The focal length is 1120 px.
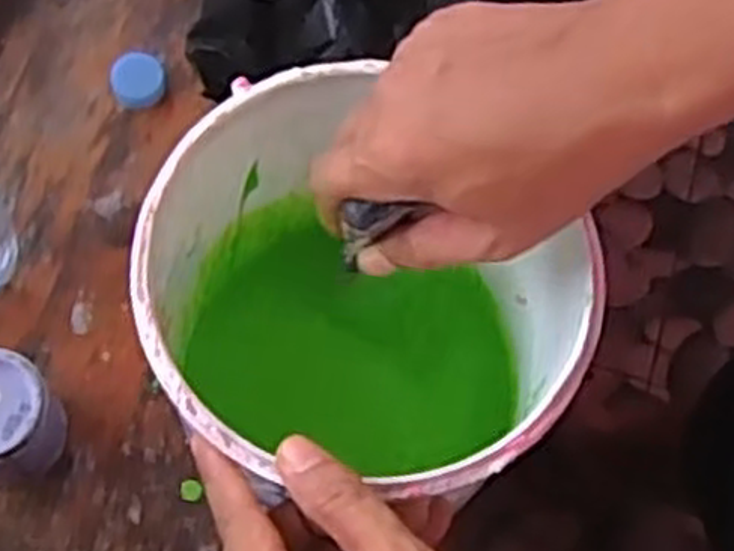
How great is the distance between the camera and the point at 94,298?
2.034ft

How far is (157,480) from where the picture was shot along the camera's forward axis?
1.907 feet

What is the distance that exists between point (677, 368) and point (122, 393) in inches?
37.36

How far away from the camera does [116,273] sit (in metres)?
0.632

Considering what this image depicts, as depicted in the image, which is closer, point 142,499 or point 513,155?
point 513,155

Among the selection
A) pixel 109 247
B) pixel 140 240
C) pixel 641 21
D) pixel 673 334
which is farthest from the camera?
pixel 673 334

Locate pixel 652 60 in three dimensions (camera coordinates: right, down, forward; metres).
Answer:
(0.089, -0.067, 0.358)

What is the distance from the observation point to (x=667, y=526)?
1284 millimetres

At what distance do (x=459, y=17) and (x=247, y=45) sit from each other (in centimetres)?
25.1

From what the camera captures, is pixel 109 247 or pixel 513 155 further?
pixel 109 247

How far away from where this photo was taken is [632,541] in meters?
1.290

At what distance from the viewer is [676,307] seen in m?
1.445

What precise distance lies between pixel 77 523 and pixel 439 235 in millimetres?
276

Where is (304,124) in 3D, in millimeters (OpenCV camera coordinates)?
(-28, -67, 498)

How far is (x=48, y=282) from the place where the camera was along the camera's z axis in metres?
0.622

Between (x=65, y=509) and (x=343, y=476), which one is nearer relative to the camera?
(x=343, y=476)

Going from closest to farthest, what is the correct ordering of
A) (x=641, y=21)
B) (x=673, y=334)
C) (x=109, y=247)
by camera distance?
(x=641, y=21), (x=109, y=247), (x=673, y=334)

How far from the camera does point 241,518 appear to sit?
1.289 ft

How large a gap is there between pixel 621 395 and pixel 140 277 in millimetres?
1018

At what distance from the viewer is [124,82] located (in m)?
0.662

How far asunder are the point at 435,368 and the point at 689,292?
929 mm

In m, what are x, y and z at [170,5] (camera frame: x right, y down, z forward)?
(-0.121, -0.167, 0.689)
